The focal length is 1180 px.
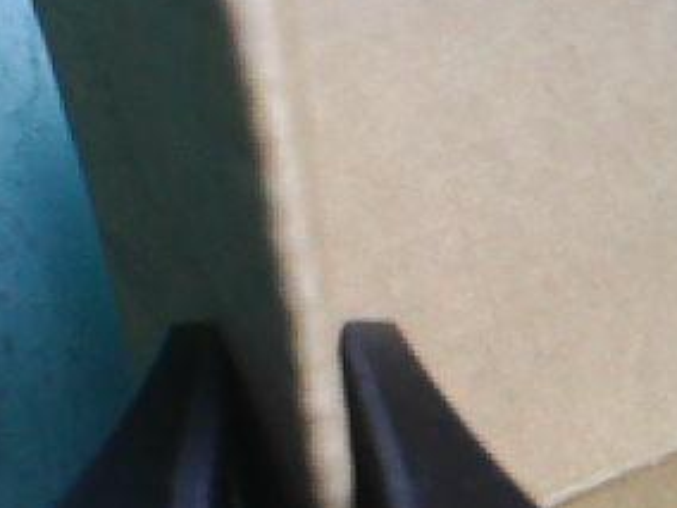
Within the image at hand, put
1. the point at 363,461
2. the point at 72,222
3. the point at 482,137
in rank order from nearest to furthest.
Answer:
the point at 363,461, the point at 482,137, the point at 72,222

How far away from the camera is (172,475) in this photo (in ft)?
0.291

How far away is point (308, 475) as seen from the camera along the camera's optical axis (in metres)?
0.098

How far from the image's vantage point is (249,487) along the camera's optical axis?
0.116 meters

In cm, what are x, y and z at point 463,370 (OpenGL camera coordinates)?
(2.1, -2.0, -20.8)

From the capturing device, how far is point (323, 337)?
9.3 centimetres

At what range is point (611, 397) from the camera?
22.1 cm

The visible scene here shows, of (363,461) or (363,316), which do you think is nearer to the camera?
(363,461)

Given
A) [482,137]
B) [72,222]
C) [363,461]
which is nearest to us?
[363,461]

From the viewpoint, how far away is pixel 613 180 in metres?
0.206

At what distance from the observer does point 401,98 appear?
186 mm

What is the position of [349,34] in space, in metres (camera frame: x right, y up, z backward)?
(0.002, 0.034, -0.180)

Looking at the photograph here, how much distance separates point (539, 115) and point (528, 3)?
0.019m

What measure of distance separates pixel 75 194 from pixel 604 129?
17.9 cm

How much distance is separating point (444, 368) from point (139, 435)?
0.117 meters

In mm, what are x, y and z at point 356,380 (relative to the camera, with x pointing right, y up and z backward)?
(1, -11, -104)

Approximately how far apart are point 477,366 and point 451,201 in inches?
1.21

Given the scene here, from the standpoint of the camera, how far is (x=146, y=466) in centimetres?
9.0

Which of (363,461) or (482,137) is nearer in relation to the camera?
(363,461)

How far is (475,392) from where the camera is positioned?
0.210 metres

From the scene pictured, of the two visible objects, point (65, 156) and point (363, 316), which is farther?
point (65, 156)

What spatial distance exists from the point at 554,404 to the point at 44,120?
0.591 feet

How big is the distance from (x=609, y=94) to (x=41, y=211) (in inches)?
7.27
